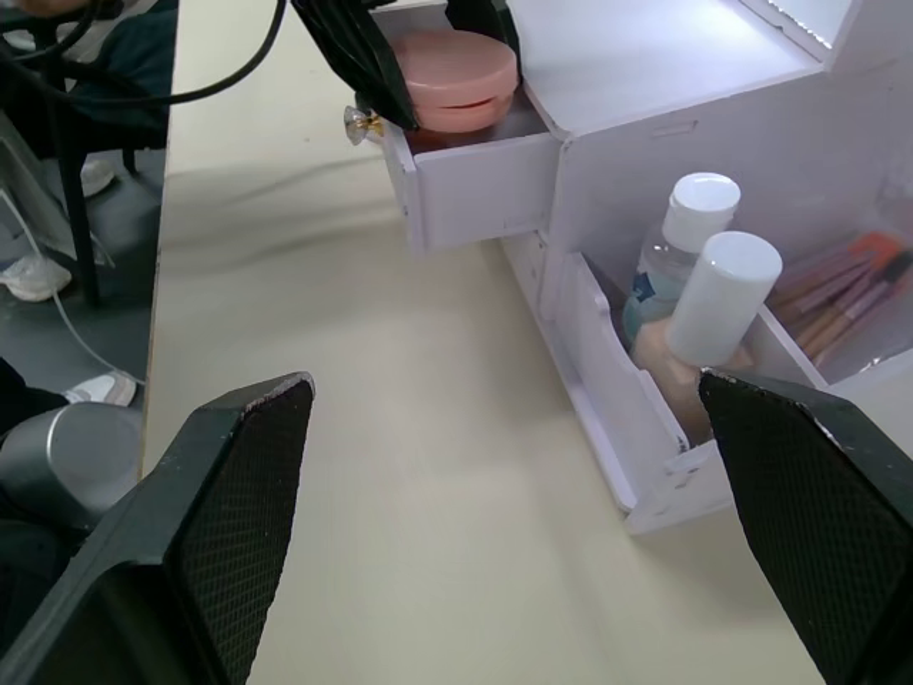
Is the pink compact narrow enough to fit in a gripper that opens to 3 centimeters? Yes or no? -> no
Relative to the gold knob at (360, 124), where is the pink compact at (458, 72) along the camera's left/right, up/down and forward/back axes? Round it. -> right by 5 centimeters / up by 0 centimeters / back by 5 centimeters
